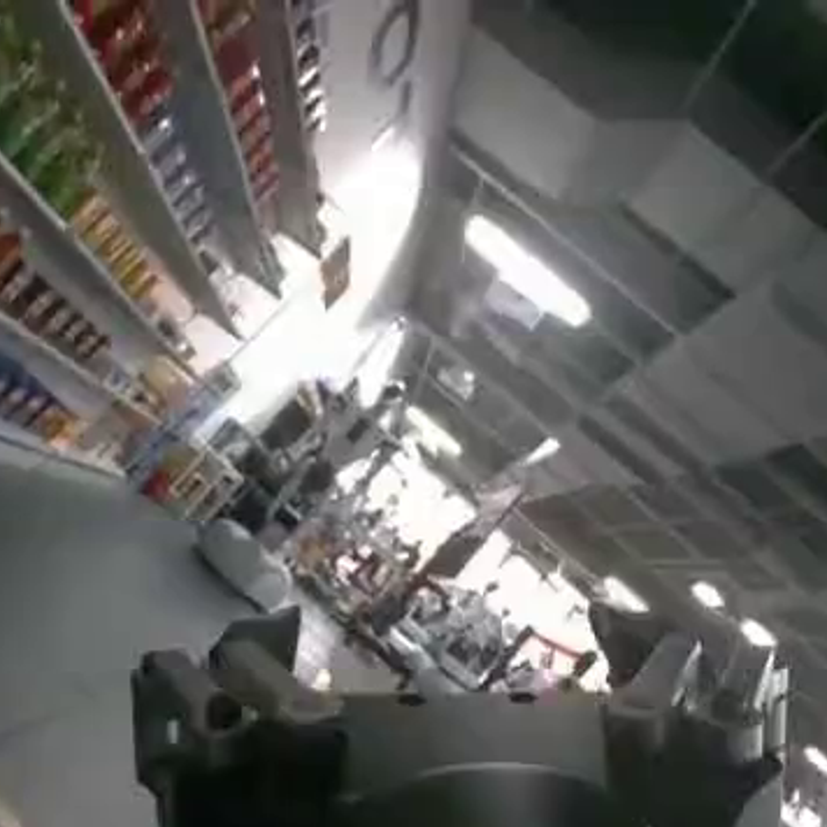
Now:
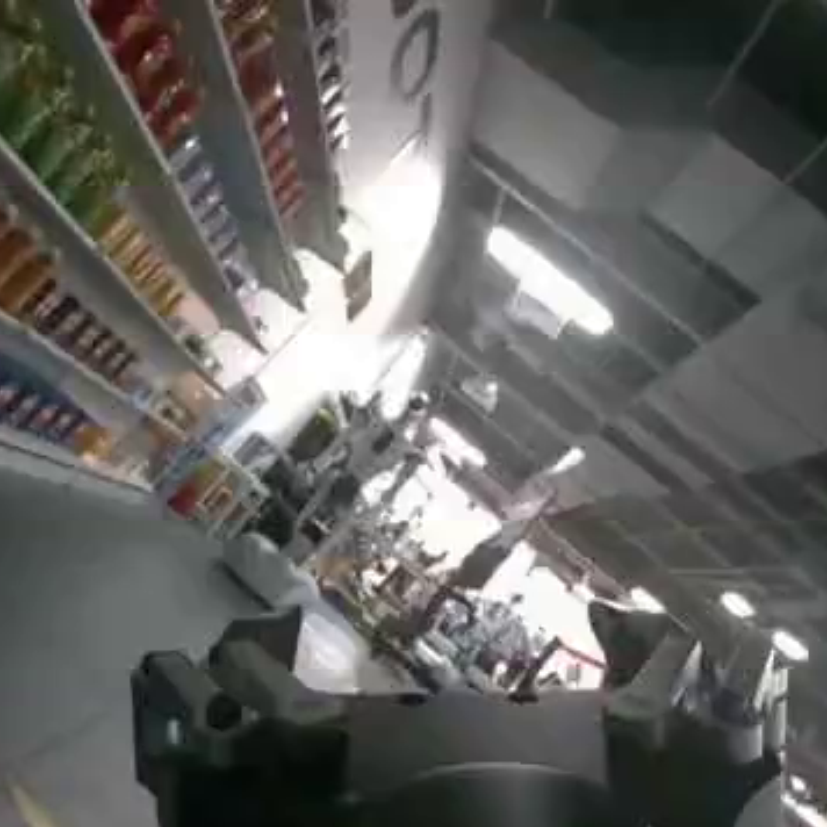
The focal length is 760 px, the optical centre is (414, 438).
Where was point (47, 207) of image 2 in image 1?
[14, 186]
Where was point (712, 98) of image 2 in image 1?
[690, 92]
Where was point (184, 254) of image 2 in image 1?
[157, 236]
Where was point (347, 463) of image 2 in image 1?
[322, 450]
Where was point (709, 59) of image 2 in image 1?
[689, 51]
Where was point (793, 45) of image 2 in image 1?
[772, 40]
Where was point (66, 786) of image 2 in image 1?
[28, 776]
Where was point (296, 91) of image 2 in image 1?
[272, 73]
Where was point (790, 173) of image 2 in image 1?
[767, 167]
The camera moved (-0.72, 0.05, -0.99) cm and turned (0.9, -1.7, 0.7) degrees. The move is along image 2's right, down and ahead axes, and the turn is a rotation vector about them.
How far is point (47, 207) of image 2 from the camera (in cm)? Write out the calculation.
Same point in image 1: (14, 186)
Lens distortion: small
Without the rotation = (14, 186) rotated by (-0.9, 1.7, -0.7) degrees = (41, 207)
Parallax in x = 41 − 47 = -6 px, too small to triangulate
Estimated depth ≈ 179.2 cm
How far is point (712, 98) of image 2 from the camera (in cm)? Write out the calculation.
Same point in image 1: (690, 92)
Lens distortion: small
Without the rotation = (690, 92) rotated by (-0.9, 1.7, -0.7) degrees = (710, 99)
Parallax in x = 710 − 712 = -2 px, too small to triangulate
Estimated depth ≈ 426.7 cm
